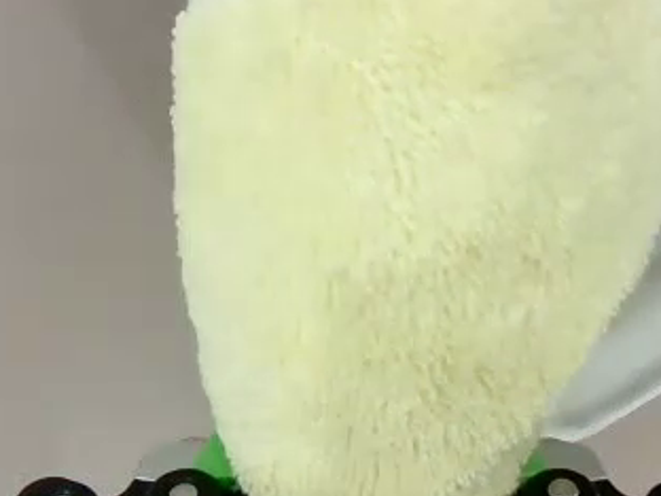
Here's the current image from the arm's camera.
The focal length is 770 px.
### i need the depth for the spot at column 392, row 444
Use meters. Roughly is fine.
~0.10 m

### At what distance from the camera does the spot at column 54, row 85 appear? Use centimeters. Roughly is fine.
~33 cm

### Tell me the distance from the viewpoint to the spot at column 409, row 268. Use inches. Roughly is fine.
~4 in

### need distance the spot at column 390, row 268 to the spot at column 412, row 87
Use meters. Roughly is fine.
~0.02 m

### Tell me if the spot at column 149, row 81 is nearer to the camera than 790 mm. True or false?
true

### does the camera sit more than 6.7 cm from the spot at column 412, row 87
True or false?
true

